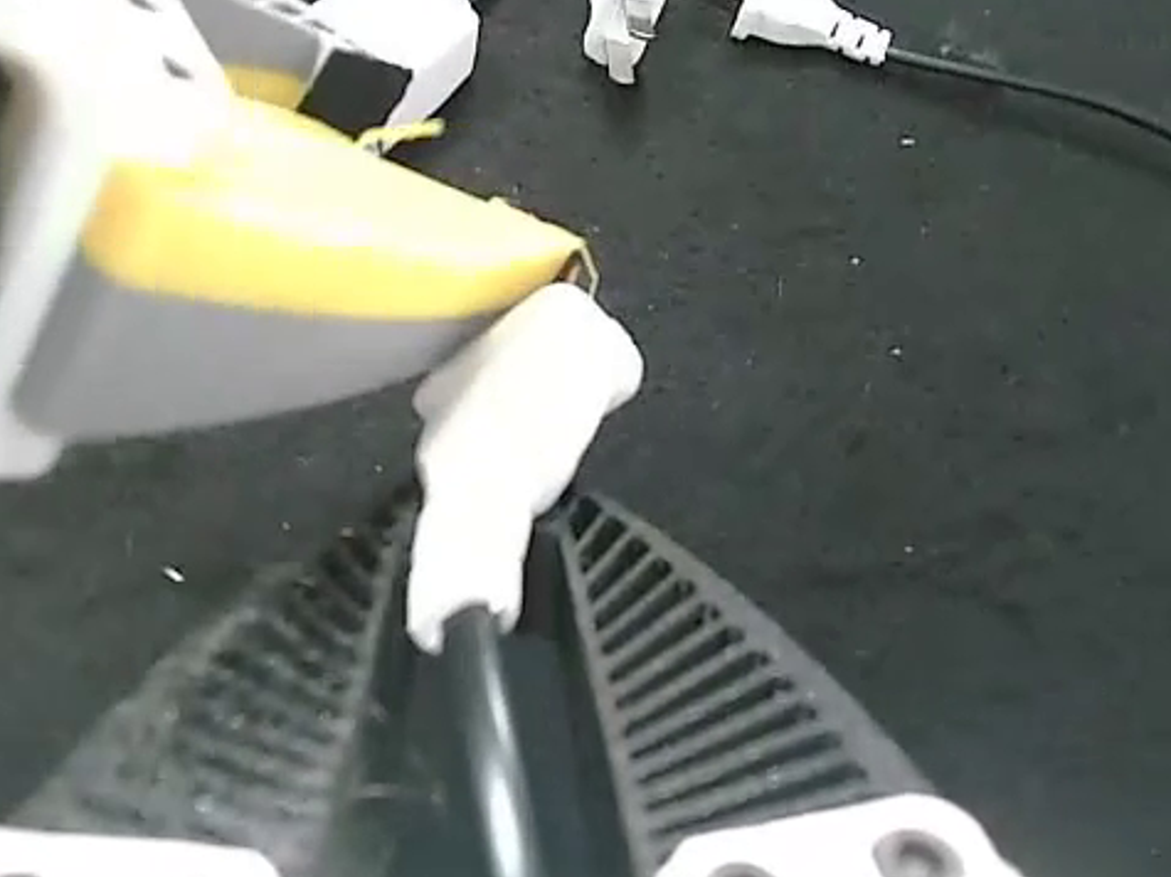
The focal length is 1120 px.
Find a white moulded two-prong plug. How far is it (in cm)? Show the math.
Location: (521, 420)
Opposite edges: (406, 616), (579, 292)
Size in the image = √((579 - 406)² + (616 - 292)²) = 367 px
Actual size ≈ 3.9 cm
Depth = focal length × actual size / size in the image = 1120 × 3.9 / 367 = 11.9 cm
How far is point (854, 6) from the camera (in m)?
0.301
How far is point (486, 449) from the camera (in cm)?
11.4
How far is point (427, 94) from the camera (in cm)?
25.0
